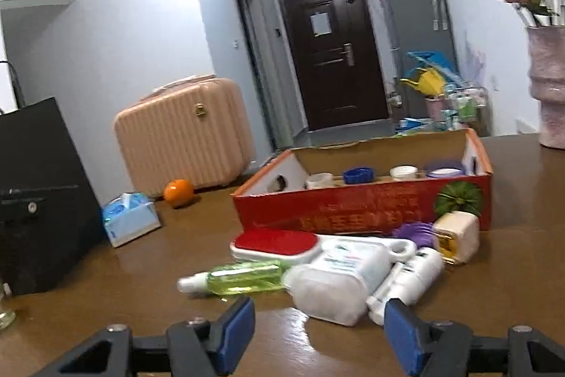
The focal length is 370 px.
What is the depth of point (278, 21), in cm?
444.8
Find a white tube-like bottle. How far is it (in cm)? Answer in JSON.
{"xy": [411, 275], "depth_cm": 31.7}
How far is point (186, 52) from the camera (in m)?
2.744
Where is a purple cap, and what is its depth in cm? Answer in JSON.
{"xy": [413, 231], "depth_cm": 40.6}
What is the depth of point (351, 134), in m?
4.489
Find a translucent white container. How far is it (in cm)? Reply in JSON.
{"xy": [340, 282], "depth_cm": 30.9}
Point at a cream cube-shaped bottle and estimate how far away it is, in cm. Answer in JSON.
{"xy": [457, 236], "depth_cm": 34.3}
